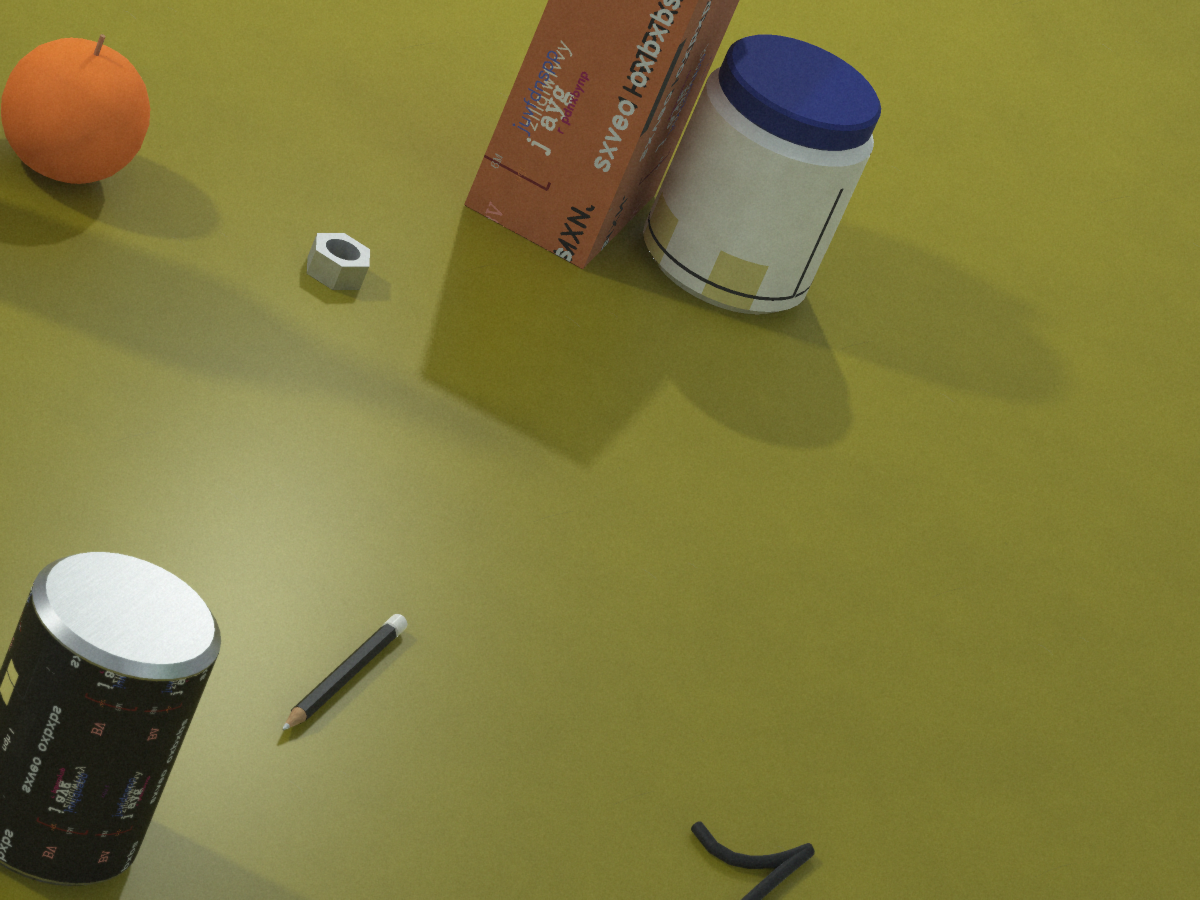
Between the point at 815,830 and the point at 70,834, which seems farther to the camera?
the point at 815,830

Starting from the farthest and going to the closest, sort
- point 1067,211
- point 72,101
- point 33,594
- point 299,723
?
1. point 1067,211
2. point 72,101
3. point 299,723
4. point 33,594

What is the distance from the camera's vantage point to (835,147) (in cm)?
263.1

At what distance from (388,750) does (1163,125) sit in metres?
0.863

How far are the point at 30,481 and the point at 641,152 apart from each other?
0.418 meters

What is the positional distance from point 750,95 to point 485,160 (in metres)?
0.131

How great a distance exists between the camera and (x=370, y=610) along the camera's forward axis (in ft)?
7.763

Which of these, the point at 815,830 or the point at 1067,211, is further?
the point at 1067,211

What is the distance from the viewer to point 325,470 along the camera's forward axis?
2.441 m

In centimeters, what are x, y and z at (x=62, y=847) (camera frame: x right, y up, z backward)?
(-20.3, -15.0, -212.6)

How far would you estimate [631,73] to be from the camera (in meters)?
2.608

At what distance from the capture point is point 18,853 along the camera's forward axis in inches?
83.81

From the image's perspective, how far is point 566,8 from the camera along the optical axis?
2.606 metres

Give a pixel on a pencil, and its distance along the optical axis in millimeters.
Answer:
(346,670), 2311 millimeters

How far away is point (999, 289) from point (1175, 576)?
8.92 inches

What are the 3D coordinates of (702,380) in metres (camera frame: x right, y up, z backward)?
(0.048, 0.032, -2.616)

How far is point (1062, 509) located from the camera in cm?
263.8

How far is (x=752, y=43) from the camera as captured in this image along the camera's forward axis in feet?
8.731

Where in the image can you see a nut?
(338, 261)
